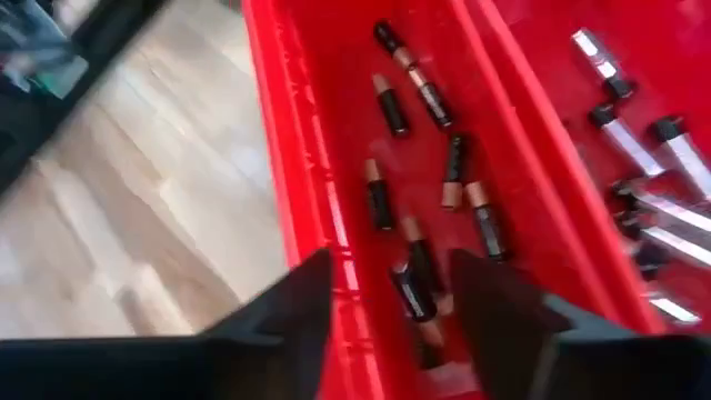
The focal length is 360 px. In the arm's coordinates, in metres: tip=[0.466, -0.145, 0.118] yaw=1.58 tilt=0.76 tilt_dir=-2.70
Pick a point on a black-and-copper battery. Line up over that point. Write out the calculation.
Black-and-copper battery: pixel (381, 211)
Where the gripper would land: (454, 288)
Offset right in the image ≈ -0.042 m
Offset up in the image ≈ 0.048 m
Image right, in the arm's axes = (cos(yaw), sin(yaw)) = (cos(1.58), sin(1.58)) = (-0.009, 1.000)
Image up, in the arm's axes = (-sin(yaw), cos(yaw)) = (-1.000, -0.009)
Move = offset right × image right + offset up × image up = -0.042 × (-0.009, 1.000) + 0.048 × (-1.000, -0.009) = (-0.048, -0.042) m
Target = tip + move = (0.466, -0.145) + (-0.048, -0.042) = (0.418, -0.187) m
Length of the move = √((-0.048)² + (-0.042)²) = 0.064 m
Already lined up (within 0.02 m)? 0.064 ≥ 0.02, so no
